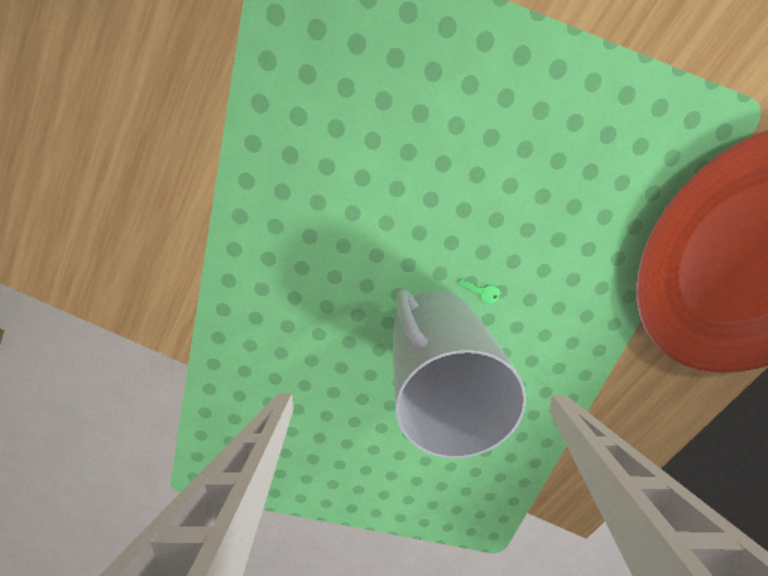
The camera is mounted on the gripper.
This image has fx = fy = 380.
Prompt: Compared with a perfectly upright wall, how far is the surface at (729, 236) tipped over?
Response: 90°

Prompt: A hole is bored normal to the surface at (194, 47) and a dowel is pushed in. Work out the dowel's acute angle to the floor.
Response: 90°

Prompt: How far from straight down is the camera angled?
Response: 21°

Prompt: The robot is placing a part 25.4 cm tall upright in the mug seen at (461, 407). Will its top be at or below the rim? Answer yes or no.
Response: no

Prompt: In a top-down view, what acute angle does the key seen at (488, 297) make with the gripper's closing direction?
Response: 25°

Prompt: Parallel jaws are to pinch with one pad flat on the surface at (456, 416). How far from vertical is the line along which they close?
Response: 89°

